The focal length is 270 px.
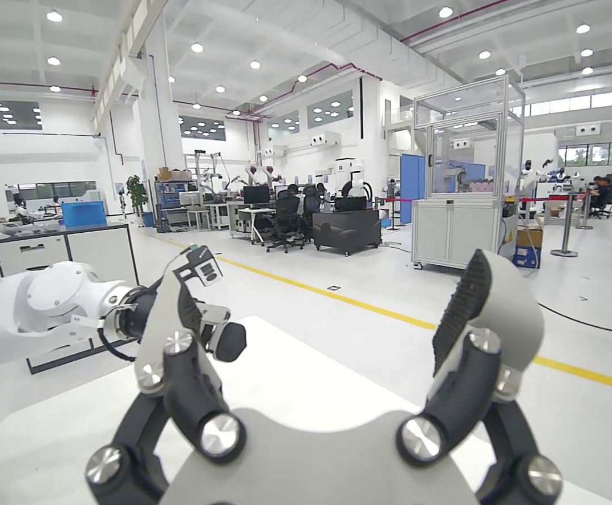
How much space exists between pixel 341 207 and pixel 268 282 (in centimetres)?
209.7

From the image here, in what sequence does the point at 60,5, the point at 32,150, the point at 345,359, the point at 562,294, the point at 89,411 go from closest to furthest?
the point at 89,411 < the point at 345,359 < the point at 562,294 < the point at 60,5 < the point at 32,150

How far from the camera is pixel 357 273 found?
11.558 ft

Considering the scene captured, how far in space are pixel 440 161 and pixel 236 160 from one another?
19.034 ft

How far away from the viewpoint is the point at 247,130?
754.6cm

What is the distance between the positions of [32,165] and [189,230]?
4005 millimetres

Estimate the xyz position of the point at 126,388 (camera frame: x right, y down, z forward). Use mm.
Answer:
(-392, 300, 579)

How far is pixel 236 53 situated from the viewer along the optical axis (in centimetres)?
544.0

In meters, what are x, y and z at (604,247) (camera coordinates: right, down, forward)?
(4.487, -0.079, 3.683)

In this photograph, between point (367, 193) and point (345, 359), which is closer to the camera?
point (345, 359)

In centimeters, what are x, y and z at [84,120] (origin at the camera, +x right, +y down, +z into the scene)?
(-575.8, -344.0, 676.1)

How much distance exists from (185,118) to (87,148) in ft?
8.75

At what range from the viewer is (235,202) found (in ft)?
20.74

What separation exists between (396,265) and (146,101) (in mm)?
5444

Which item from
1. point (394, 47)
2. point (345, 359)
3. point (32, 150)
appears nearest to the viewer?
point (345, 359)

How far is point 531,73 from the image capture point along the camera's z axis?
21.039 ft

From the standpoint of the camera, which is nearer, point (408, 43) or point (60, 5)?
point (60, 5)

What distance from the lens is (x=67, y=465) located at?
1.305ft

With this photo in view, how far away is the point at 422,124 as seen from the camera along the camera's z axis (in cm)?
313.0

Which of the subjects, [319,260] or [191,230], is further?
[191,230]

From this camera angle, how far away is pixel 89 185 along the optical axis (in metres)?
6.91

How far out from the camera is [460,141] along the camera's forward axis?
3048 millimetres

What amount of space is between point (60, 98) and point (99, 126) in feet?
4.17
